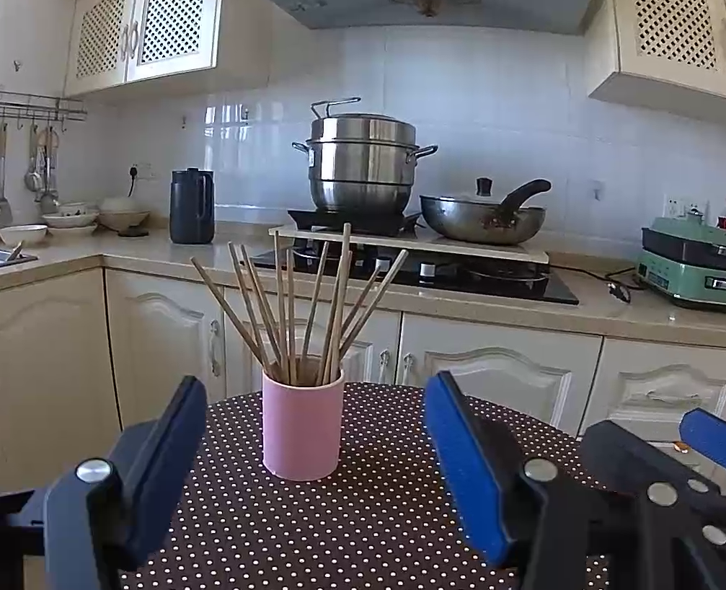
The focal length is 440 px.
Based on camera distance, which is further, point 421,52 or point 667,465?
point 421,52

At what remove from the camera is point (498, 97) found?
1236 millimetres

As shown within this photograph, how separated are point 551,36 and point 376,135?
72.6 cm

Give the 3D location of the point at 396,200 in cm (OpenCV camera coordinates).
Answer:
(8.7, -23.3, 108.9)

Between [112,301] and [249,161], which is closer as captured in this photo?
[112,301]

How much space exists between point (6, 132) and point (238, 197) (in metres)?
0.931

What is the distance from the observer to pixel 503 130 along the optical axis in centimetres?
125.7

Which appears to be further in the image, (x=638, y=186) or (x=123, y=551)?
(x=638, y=186)

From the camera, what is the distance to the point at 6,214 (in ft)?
3.820

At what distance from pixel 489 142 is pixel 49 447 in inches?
60.95

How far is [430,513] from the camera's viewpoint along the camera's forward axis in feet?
1.280

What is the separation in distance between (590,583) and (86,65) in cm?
190.8

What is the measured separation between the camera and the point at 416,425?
55.5 cm

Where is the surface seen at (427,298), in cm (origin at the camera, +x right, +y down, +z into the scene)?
(12.5, 0.8, 84.6)

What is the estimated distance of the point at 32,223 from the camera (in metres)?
1.291

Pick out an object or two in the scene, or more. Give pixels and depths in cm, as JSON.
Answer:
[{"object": "steel pot", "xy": [361, 163], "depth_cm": 102.6}, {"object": "wok", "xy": [484, 217], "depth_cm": 93.6}, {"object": "pink cup", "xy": [303, 424], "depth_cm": 40.8}, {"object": "black kettle", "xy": [192, 217], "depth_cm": 125.6}, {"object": "green appliance", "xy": [689, 271], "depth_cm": 82.6}]

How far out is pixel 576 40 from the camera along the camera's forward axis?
1.118m

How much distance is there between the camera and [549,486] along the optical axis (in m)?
0.076
